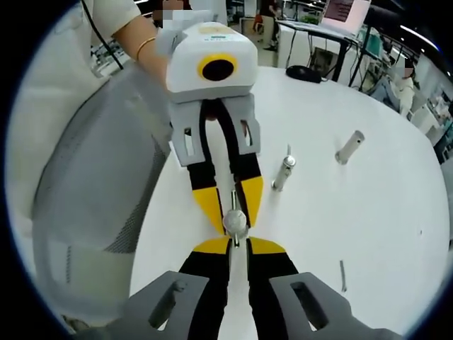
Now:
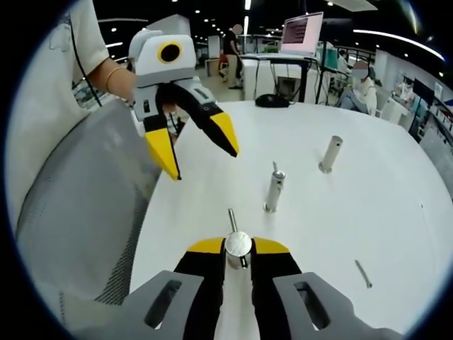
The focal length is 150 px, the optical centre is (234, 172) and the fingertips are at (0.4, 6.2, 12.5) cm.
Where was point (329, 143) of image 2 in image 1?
[351, 137]
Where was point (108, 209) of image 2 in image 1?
[126, 164]
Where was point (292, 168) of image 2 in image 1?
[307, 152]
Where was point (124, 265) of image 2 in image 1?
[136, 218]
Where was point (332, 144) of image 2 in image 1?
[353, 138]
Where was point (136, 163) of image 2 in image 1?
[157, 119]
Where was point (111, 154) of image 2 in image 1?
[132, 112]
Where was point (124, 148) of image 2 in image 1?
[147, 103]
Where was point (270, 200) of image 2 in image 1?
[278, 180]
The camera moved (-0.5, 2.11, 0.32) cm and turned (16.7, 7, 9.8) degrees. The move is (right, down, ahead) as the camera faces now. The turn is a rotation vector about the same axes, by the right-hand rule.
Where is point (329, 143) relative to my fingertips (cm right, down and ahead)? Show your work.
Match in image 1: (351, 137)
Lens distortion: too large to triangulate
Estimated depth ~ 20.1 cm
Right of the camera ~ 15.2 cm
Down from the camera ~ -4.5 cm
From the fingertips = (right, down, depth) - fingertips = (15.2, -4.5, 20.1) - (0.4, 6.2, 12.5) = (14.8, -10.7, 7.6) cm
Between the fingers? no
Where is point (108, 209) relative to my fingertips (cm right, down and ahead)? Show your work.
Match in image 1: (126, 164)
Lens distortion: too large to triangulate
Estimated depth ~ 17.4 cm
Right of the camera ~ -20.4 cm
Down from the camera ~ 6.0 cm
From the fingertips = (right, down, depth) - fingertips = (-20.4, 6.0, 17.4) - (0.4, 6.2, 12.5) = (-20.8, -0.2, 4.9) cm
Between the fingers? no
